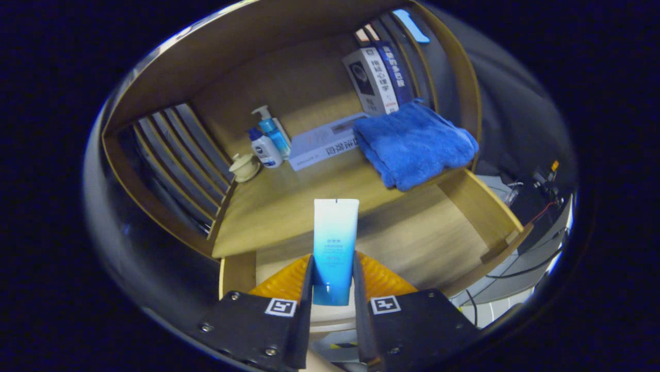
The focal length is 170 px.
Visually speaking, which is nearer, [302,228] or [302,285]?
[302,285]

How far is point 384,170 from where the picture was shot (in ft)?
0.733

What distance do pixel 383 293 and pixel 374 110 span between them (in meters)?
0.428

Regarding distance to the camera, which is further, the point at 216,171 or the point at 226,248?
the point at 216,171

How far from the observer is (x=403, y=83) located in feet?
0.836

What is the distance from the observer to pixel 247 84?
32.6 cm

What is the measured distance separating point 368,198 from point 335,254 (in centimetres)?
13.3

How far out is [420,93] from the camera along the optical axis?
0.251 m

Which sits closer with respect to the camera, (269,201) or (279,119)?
(269,201)

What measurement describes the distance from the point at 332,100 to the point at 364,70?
17.3 cm

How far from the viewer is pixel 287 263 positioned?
0.327 meters

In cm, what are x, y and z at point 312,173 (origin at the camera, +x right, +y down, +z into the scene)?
(-4.7, -4.6, 34.3)

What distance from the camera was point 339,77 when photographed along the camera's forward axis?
37.2cm

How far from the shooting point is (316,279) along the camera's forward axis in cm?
11.9

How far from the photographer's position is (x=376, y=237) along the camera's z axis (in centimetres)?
30.6

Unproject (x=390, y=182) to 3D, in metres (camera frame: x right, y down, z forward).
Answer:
(0.077, -0.016, 0.226)

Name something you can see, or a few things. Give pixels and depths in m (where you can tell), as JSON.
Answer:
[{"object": "tube", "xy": [335, 242], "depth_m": 0.129}, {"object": "open drawer", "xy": [485, 206]}, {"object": "countertop", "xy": [289, 201], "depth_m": 0.299}, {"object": "folded blue towel", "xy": [415, 142], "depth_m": 0.208}, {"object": "flat box", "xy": [323, 142], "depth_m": 0.370}]

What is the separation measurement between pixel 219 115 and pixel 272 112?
17.1 cm
